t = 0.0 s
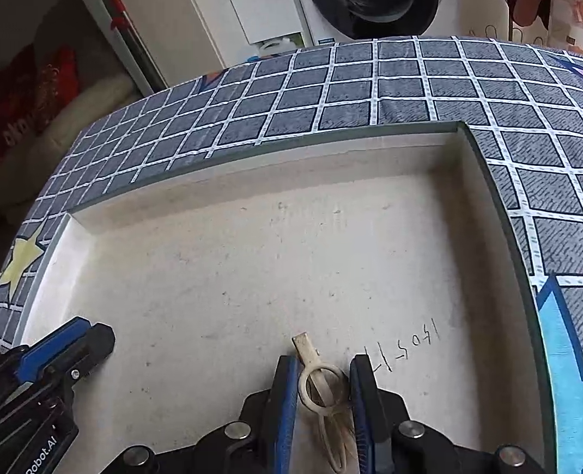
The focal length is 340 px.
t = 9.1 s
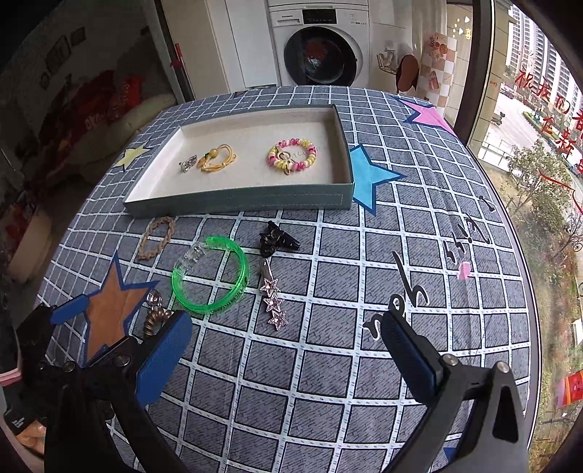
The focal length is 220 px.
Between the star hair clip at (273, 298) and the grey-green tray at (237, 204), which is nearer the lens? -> the star hair clip
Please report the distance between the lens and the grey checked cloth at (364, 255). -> around 7.7 inches
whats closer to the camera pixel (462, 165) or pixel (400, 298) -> pixel (400, 298)
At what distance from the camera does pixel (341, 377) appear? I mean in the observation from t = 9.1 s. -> around 5.7 inches
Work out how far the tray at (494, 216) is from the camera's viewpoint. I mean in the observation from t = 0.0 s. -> around 4.7 inches
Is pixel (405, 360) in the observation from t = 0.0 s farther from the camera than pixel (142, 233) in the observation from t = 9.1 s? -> no
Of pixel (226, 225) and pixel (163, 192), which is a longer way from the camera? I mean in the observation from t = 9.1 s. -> pixel (163, 192)
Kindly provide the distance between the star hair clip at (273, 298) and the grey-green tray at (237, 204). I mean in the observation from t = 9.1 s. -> around 4.4 inches
